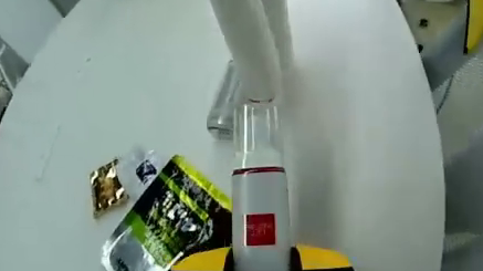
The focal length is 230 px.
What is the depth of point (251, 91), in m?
0.19
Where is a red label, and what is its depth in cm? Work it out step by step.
Pixel: (260, 228)
Edge pixels: (245, 230), (275, 230)
Size in pixels = 275 − 245 = 30 px
Actual size ≈ 1.4 cm
Distance = focal length × actual size ÷ size in pixels = 230 × 1.4 ÷ 30 = 10.7 cm
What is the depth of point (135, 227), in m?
0.22
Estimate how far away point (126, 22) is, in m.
0.43
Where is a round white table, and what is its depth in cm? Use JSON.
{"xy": [121, 86], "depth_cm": 32.5}
